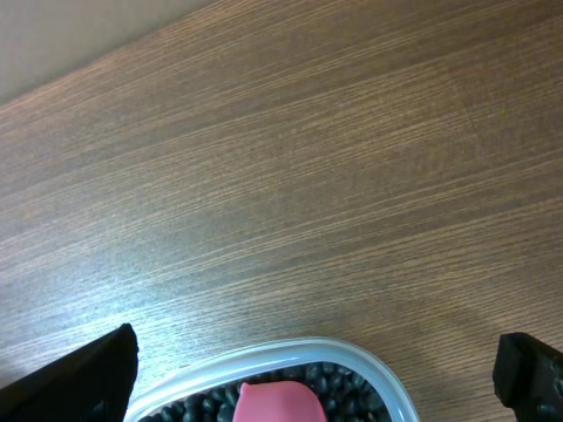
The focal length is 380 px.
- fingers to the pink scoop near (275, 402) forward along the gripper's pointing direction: 5.7 cm
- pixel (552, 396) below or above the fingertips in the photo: below
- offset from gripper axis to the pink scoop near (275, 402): 2.3 cm left, 9.1 cm down
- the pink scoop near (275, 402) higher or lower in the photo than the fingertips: lower
